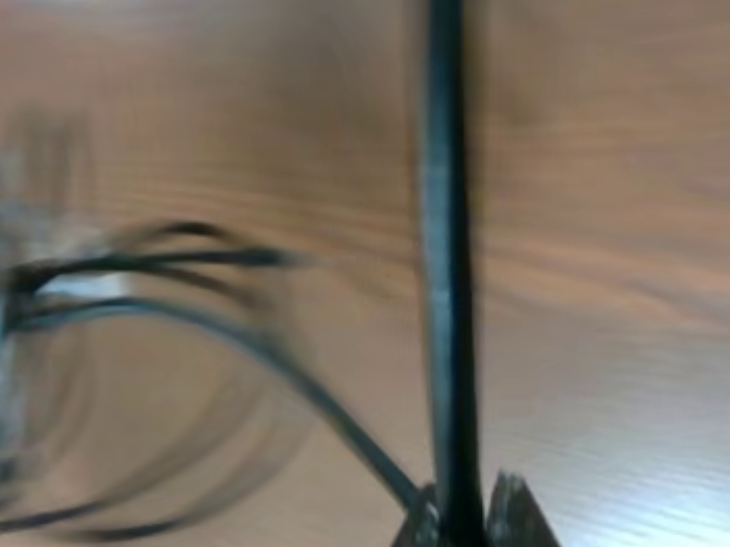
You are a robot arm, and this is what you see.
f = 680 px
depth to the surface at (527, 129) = 0.311 m
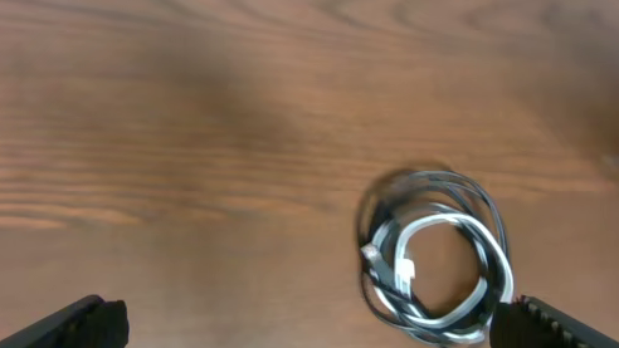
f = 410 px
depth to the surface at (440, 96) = 0.488 m
